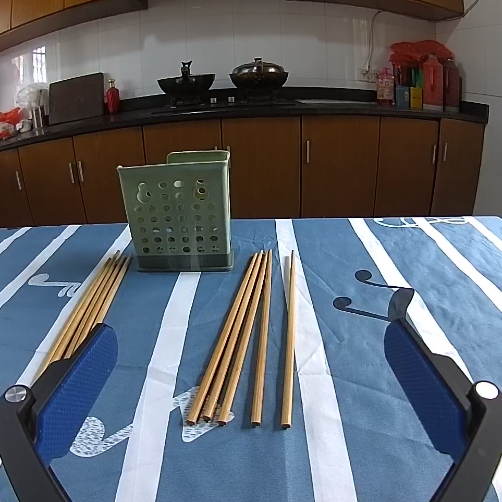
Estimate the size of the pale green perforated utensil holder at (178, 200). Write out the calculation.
Real span ≈ 14.9 cm
Edge pixels: (173, 153), (177, 271)
Span in pixels = √((177 - 173)² + (271 - 153)²) = 118 px
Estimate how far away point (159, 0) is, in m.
1.551
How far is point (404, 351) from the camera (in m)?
0.091
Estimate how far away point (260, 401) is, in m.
0.216
